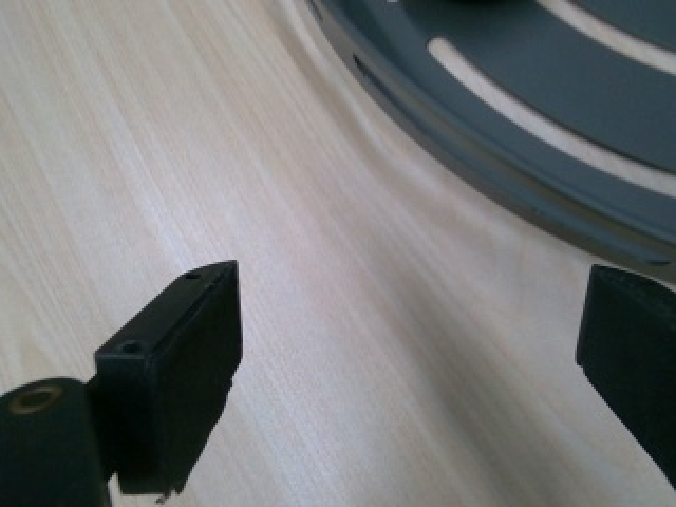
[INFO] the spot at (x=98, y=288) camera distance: 18.5 cm.
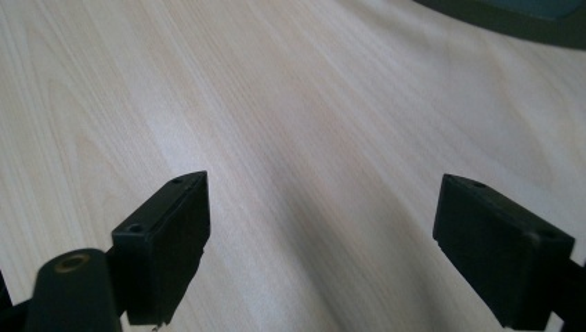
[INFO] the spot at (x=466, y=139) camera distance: 12.6 cm.
